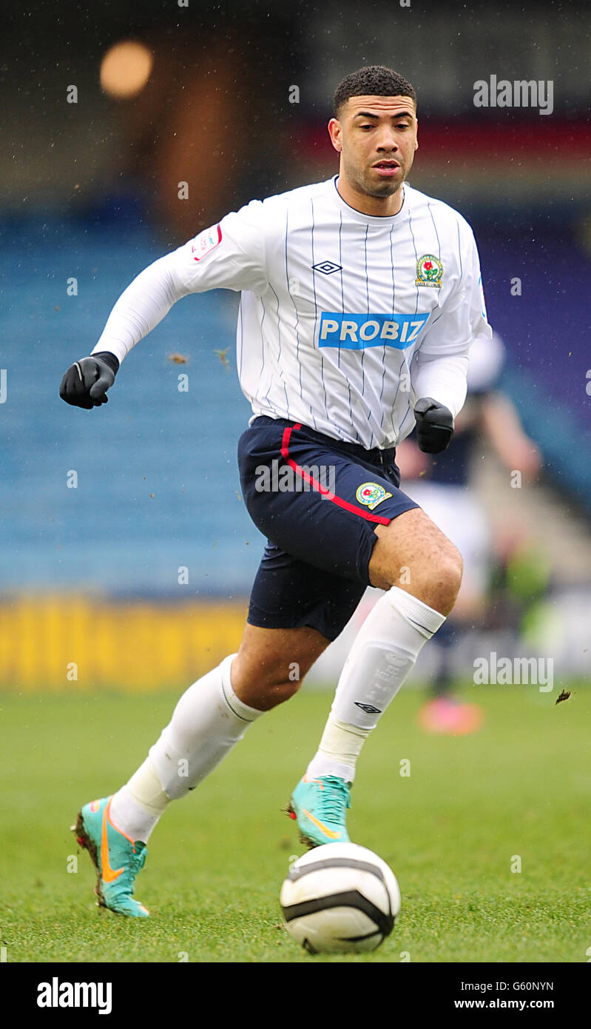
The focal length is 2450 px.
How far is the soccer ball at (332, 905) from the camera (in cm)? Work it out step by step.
Edge pixels: (279, 898), (400, 898)
True size ~ 23.3 cm
Size in the image = 400 - 279 = 121 px
Depth = focal length * true size / size in the image = 2450 * 23.3 / 121 = 471.8 cm
